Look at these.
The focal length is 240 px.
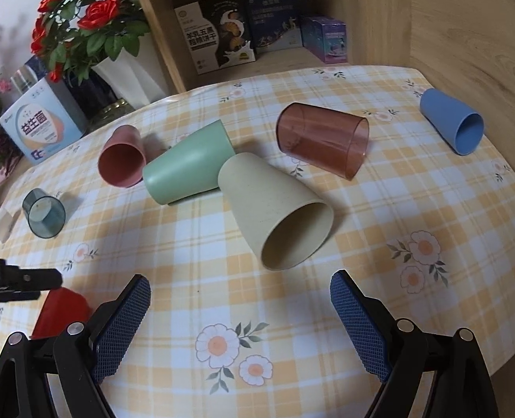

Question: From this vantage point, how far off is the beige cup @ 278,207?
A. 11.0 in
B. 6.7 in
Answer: B.

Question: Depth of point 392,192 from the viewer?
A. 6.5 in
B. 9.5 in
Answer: B.

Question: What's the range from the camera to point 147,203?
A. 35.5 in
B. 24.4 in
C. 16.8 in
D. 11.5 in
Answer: D.

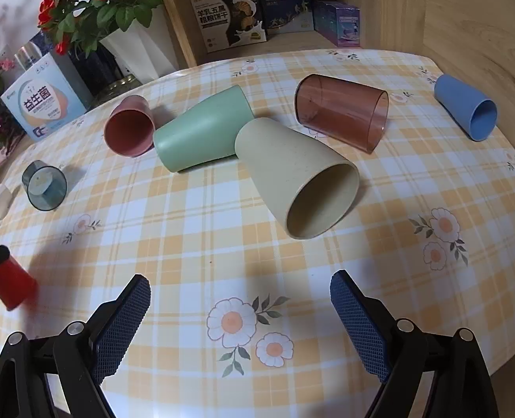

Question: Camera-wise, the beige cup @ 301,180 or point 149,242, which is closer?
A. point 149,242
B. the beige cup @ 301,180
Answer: B.

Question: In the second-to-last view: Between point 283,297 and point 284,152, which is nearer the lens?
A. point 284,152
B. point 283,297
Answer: B.

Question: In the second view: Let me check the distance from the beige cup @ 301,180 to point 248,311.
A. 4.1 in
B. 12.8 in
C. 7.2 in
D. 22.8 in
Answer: A.

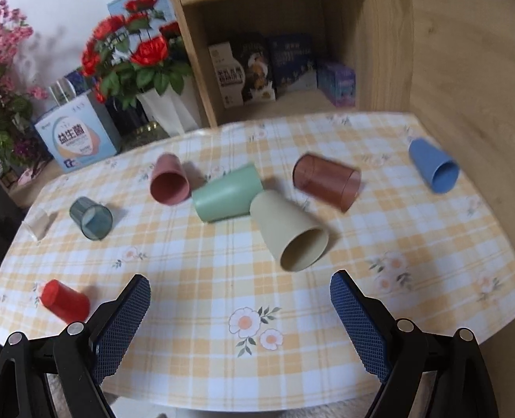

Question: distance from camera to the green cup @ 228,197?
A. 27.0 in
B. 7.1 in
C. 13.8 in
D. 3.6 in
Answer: C.

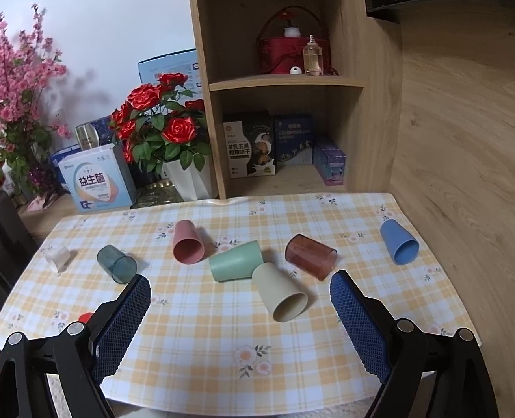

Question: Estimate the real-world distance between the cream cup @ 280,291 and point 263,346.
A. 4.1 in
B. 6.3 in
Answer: A.

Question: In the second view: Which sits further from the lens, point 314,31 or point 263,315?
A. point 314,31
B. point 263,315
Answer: A.

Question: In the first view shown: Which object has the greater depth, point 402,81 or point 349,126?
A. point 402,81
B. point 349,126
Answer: A.

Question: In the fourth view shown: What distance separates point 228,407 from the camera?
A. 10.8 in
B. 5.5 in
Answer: A.

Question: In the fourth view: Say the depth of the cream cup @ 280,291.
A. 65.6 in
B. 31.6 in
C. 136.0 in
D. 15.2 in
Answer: D.

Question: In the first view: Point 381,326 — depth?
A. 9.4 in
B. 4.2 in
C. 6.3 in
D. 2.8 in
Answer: D.

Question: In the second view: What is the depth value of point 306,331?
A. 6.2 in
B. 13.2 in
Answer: A.

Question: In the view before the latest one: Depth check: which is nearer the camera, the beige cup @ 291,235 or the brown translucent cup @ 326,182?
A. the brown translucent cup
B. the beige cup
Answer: B.

